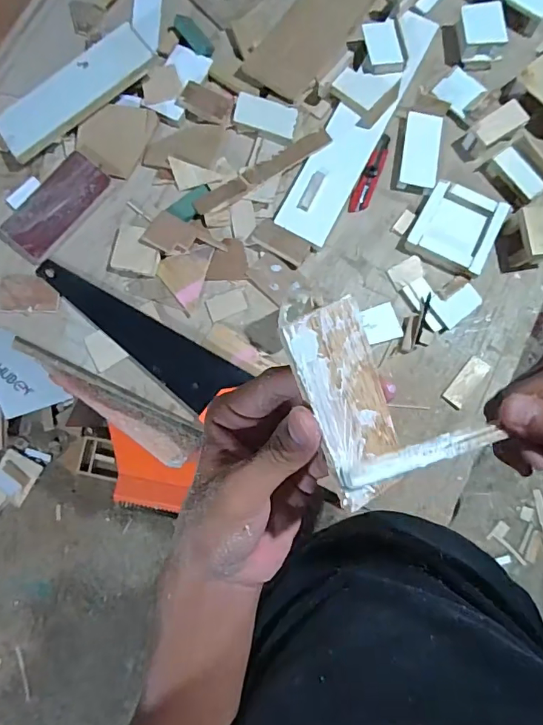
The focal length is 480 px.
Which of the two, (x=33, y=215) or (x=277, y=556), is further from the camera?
(x=33, y=215)

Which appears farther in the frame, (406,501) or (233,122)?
(233,122)

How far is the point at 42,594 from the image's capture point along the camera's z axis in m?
1.471

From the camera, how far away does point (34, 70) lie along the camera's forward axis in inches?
37.03

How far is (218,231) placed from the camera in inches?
33.75

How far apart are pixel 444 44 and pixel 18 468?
1576 millimetres

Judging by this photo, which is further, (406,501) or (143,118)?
(143,118)

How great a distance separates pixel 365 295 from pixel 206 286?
0.278m

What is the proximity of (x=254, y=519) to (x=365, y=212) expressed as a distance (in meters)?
0.729

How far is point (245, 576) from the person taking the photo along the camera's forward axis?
0.856 feet

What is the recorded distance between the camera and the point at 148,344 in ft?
2.729

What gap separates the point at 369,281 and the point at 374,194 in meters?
0.160

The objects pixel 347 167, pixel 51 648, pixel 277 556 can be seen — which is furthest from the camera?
pixel 51 648

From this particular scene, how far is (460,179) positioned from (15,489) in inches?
58.44

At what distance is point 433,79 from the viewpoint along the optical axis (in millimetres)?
875

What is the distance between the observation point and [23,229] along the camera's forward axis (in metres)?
0.859

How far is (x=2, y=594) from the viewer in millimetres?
1475

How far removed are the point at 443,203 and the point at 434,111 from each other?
6.78 inches

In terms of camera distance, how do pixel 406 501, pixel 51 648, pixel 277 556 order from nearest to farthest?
pixel 277 556, pixel 406 501, pixel 51 648

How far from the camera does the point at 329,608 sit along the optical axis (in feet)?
1.286

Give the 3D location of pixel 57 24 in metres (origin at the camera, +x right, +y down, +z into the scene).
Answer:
(-0.406, -0.646, 0.955)

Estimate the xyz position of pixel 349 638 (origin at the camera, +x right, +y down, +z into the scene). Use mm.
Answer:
(58, 203, 345)

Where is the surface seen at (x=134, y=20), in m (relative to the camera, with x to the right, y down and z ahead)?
(-0.257, -0.650, 0.936)
